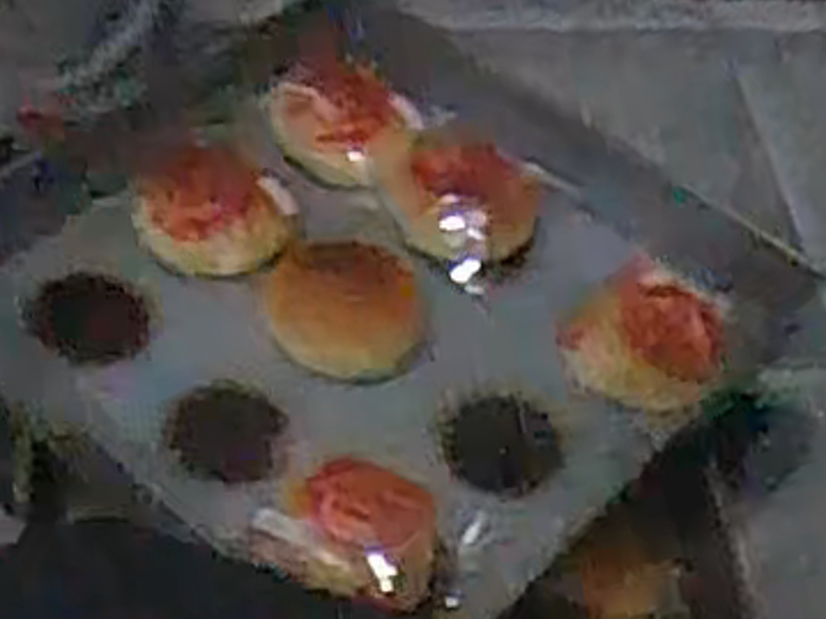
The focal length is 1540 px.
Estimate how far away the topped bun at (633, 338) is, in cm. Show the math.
Endpoints: (560, 338), (725, 338)
True size: about 10.6 cm
Size in pixels = 725 - 560 = 165 px
Distance from the camera = focal length * true size / size in pixels = 1540 * 10.6 / 165 = 98.9 cm
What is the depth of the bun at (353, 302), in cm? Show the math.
Endpoints: (261, 311), (426, 311)
True size: about 10.5 cm
Size in pixels = 426 - 261 = 165 px
Distance from the camera = focal length * true size / size in pixels = 1540 * 10.5 / 165 = 98.0 cm
